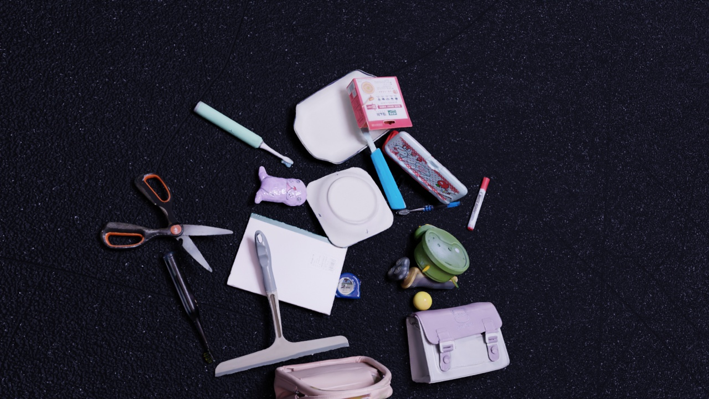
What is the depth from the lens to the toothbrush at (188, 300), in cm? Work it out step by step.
Edges: (168, 252), (213, 362)
Physical size parallel to the image plane ≈ 21.6 cm
Size in the image = sqrt((213 - 168)^2 + (362 - 252)^2) = 119 px
Focal length ≈ 510 px
Distance from the camera = focal length * physical size / size in the image = 510 * 21.6 / 119 = 92.6 cm
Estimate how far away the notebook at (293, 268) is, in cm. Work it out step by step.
Edges: (238, 248), (338, 278)
Physical size parallel to the image plane ≈ 20.7 cm
Size in the image = sqrt((338 - 238)^2 + (278 - 248)^2) = 104 px
Distance from the camera = focal length * physical size / size in the image = 510 * 20.7 / 104 = 101.5 cm
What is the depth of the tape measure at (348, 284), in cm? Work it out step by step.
Edges: (348, 272), (348, 298)
Physical size parallel to the image plane ≈ 5.3 cm
Size in the image = 298 - 272 = 26 px
Distance from the camera = focal length * physical size / size in the image = 510 * 5.3 / 26 = 104.0 cm
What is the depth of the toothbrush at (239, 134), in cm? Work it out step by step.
Edges: (195, 105), (292, 163)
Physical size parallel to the image plane ≈ 23.2 cm
Size in the image = sqrt((292 - 195)^2 + (163 - 105)^2) = 113 px
Distance from the camera = focal length * physical size / size in the image = 510 * 23.2 / 113 = 104.7 cm
